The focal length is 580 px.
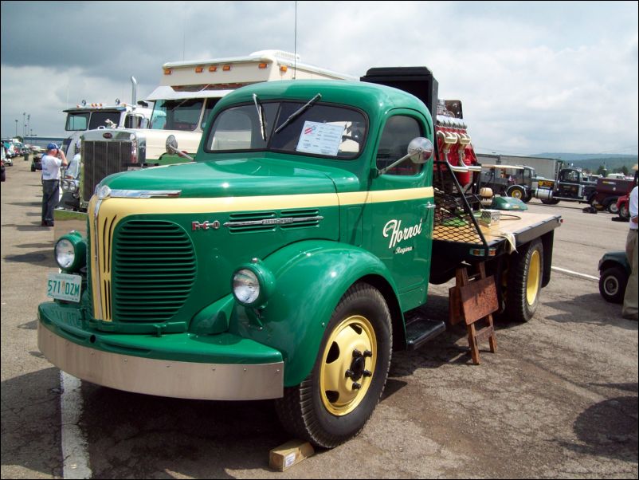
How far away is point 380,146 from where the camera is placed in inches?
167

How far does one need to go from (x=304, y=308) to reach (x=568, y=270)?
788cm

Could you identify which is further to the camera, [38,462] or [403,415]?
[403,415]

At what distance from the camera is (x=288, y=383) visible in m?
3.07

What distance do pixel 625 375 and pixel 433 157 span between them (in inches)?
124

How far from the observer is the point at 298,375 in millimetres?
3059

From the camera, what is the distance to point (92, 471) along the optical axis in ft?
10.0

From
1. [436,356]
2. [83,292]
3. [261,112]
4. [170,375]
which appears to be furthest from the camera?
[436,356]

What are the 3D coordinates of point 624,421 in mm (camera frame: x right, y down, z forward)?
(1416, 842, 2709)

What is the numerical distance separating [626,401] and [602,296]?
5.80 metres

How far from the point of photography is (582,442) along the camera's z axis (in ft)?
11.5

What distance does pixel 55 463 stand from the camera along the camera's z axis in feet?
10.3

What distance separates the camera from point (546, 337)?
5832 mm

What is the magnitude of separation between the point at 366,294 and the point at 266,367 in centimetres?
94

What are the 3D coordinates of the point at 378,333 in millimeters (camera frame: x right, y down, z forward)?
(387, 610, 3799)

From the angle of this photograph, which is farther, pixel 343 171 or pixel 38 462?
pixel 343 171

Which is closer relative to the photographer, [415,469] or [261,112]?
[415,469]

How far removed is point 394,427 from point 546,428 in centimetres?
97

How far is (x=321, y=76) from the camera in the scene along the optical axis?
9883mm

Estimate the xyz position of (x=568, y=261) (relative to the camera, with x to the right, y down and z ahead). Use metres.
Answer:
(4.59, 0.40, 10.75)

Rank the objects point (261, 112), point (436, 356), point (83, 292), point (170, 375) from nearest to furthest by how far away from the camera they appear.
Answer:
point (170, 375) → point (83, 292) → point (261, 112) → point (436, 356)

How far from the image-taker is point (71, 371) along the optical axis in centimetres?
326

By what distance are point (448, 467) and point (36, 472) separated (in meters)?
2.20
